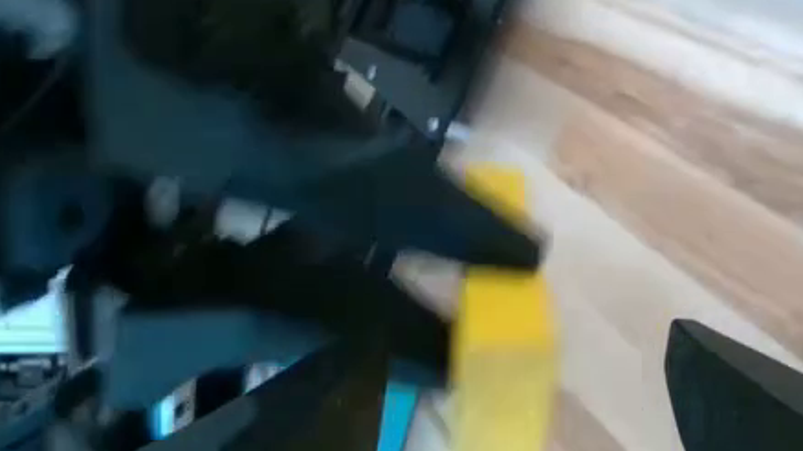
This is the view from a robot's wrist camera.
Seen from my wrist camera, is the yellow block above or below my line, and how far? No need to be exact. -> About 5 mm up.
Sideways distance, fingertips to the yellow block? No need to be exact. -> 5 mm to the left, more or less.
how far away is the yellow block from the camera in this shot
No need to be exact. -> Estimated at 106 mm.
